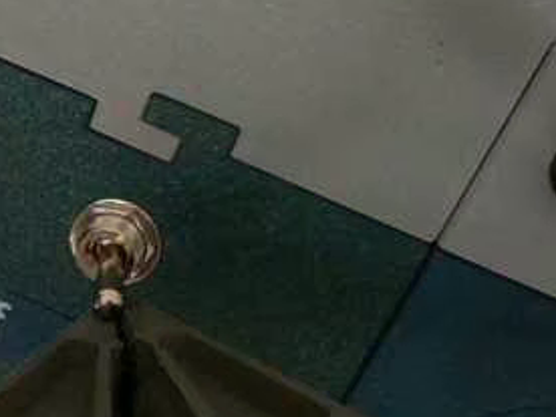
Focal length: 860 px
Tell me the distance from the viewpoint to point column 103, row 333. [millimetres] 119 mm
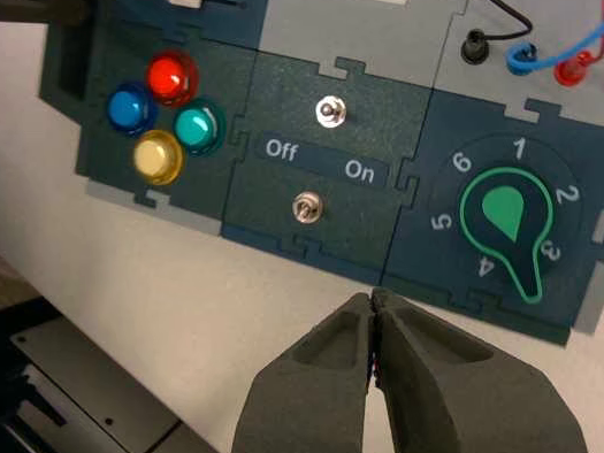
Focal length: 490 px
Tell me the distance from the viewpoint to the green knob at column 509, row 216. [millimetres] 219 mm
